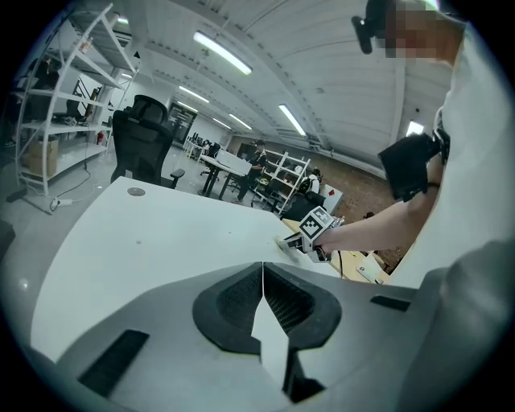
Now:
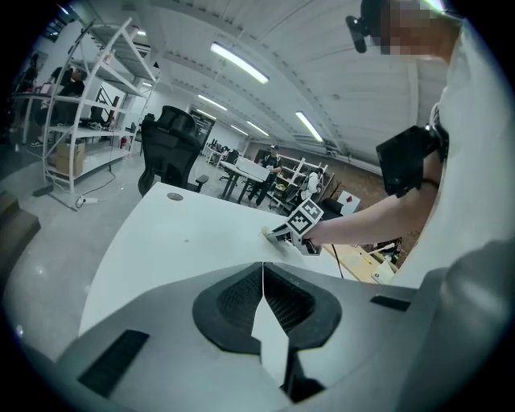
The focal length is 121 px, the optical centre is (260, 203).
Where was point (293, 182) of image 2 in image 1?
[276, 176]
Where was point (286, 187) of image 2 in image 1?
[269, 181]
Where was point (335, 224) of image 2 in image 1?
moved
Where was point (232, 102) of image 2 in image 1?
[214, 94]
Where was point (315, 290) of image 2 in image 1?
on the gripper
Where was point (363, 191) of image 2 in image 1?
[345, 185]
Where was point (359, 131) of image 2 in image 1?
[342, 126]
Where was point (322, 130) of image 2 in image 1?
[305, 124]
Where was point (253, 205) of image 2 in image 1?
[235, 200]
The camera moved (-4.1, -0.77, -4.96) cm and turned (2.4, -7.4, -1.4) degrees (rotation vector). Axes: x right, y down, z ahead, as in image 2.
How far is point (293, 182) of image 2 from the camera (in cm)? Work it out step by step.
In image 1: (276, 176)
Lens distortion: small
Without the rotation = (276, 176) rotated by (-2.4, 7.4, 1.4) degrees = (293, 181)
Disparity in y = 181 - 182 = -1 px, too small to triangulate
Depth ≈ 425.7 cm
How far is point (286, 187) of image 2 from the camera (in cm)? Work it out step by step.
In image 1: (269, 181)
Lens distortion: small
Without the rotation = (269, 181) rotated by (-2.4, 7.4, 1.4) degrees = (285, 186)
Disparity in x = 285 - 286 = -1 px, too small to triangulate
Depth ≈ 429.3 cm
